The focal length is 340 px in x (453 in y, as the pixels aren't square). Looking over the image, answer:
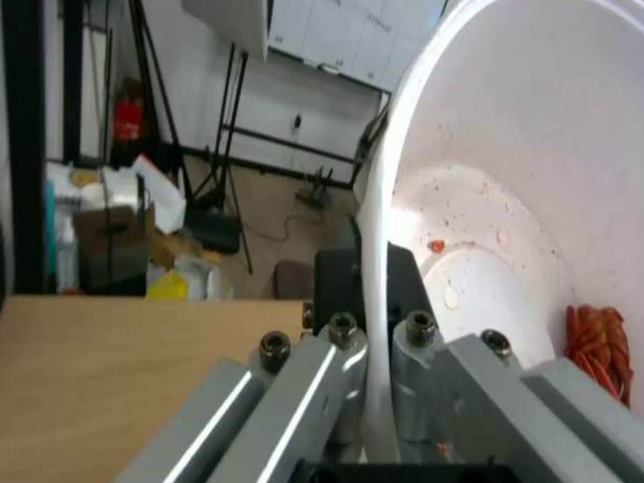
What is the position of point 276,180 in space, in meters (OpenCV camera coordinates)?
(-0.430, -0.431, 3.225)

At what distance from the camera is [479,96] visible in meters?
0.20

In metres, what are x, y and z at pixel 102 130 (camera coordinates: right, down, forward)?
(-0.979, -0.372, 1.533)

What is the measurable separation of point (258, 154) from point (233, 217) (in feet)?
3.36

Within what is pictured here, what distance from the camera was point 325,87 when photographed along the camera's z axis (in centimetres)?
305.1

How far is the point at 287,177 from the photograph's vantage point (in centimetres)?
332.6

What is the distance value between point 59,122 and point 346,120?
252.6 cm

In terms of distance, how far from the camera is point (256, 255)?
7.656 ft

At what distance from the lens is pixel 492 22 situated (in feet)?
0.55

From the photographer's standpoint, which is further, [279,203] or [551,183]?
[279,203]

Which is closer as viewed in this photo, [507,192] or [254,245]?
[507,192]

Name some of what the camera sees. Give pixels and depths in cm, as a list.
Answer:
- shells (600, 356): 20.1 cm

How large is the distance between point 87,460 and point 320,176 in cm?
303.3

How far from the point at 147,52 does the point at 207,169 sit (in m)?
0.75

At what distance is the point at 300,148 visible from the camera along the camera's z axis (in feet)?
10.45

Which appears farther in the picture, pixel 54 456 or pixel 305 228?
pixel 305 228

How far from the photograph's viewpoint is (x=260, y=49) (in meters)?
1.46

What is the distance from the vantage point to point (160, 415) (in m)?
0.47
